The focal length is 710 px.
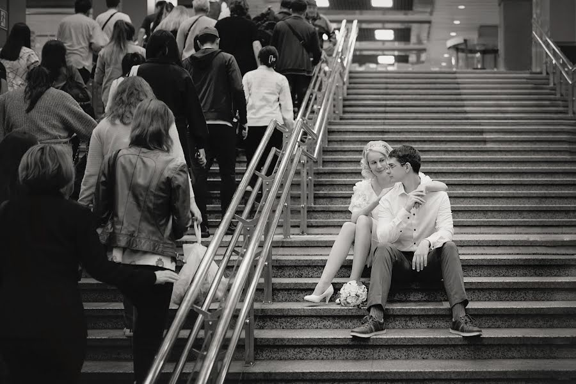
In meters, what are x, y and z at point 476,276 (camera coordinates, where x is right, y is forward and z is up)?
(1.34, 5.02, -0.60)

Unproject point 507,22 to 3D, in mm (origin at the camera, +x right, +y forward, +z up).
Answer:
(5082, 16391, 3917)

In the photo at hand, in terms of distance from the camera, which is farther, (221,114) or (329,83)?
(329,83)

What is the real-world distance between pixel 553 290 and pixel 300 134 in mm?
2268

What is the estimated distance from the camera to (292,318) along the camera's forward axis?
15.2 feet

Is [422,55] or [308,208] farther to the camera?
[422,55]

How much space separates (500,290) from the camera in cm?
481

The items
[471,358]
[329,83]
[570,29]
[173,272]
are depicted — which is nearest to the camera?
[173,272]

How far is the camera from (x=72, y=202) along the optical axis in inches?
107

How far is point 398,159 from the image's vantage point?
4746mm

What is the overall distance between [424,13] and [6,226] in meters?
20.1

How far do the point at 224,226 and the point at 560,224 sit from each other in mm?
3617

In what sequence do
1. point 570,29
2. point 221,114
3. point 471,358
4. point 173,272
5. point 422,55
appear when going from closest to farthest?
point 173,272 → point 471,358 → point 221,114 → point 570,29 → point 422,55

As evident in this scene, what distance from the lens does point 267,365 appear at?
4.22 metres

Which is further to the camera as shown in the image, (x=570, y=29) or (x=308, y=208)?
(x=570, y=29)

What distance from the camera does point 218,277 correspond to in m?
3.66

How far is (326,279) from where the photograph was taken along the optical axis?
4.71 m

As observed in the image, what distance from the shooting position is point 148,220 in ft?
11.0

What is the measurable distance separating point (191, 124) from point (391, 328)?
199 centimetres

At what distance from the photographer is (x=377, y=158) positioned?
17.0 ft

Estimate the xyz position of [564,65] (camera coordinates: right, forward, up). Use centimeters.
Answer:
(408, 1042, 187)

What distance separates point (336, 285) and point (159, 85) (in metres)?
1.87

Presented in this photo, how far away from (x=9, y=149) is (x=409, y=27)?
791 inches
